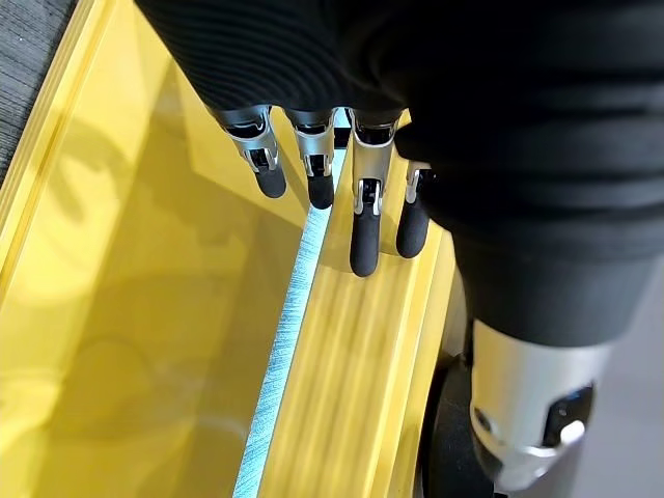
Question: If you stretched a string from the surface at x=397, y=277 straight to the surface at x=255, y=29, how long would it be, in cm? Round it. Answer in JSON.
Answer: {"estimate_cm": 11}

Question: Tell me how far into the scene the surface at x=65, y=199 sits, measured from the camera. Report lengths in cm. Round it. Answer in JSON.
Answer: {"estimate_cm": 19}

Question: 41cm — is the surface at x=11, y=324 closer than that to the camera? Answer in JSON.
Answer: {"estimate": true}

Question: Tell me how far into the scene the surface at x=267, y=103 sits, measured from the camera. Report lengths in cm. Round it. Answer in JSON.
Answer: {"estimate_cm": 10}

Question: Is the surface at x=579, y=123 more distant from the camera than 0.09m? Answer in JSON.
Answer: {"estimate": false}

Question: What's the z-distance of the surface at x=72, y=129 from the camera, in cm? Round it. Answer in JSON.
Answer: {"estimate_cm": 18}

